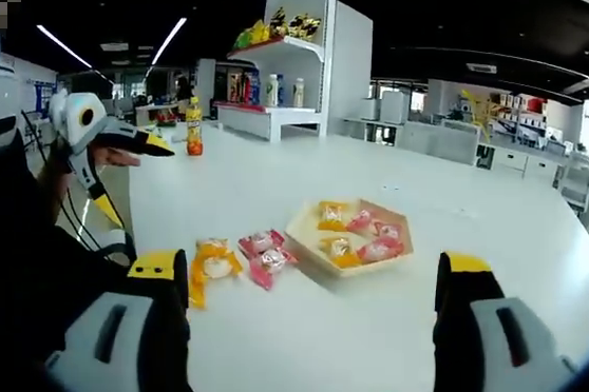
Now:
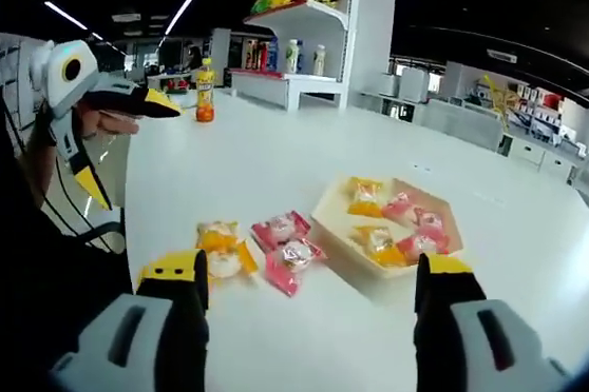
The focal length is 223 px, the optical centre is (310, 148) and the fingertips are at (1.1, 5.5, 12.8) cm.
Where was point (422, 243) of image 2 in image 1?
[376, 249]
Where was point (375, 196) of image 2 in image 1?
[339, 215]
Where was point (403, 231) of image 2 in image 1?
[362, 240]
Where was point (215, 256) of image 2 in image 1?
[210, 261]
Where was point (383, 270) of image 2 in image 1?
[340, 270]
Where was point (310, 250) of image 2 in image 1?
[283, 255]
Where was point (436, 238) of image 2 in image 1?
[390, 245]
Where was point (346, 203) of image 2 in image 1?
[316, 221]
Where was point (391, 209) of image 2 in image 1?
[353, 224]
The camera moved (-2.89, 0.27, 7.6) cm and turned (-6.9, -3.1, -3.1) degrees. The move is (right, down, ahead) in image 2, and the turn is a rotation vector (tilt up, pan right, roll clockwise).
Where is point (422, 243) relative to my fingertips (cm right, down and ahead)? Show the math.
Same point in image 1: (376, 249)
Lens distortion: too large to triangulate
Depth ≈ 21.3 cm
Right of the camera ≈ 12.7 cm
Down from the camera ≈ 10.8 cm
Offset = (right, down, depth) - fingertips = (12.7, 10.8, 21.3) - (1.1, 5.5, 12.8) = (11.6, 5.3, 8.5) cm
Between the fingers? no
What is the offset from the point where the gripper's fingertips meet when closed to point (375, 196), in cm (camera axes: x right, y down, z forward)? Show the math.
Same point in image 1: (339, 215)
Lens distortion: too large to triangulate
Depth ≈ 31.8 cm
Right of the camera ≈ 9.7 cm
Down from the camera ≈ 7.2 cm
Offset = (right, down, depth) - fingertips = (9.7, 7.2, 31.8) - (1.1, 5.5, 12.8) = (8.6, 1.7, 19.0) cm
Between the fingers? no
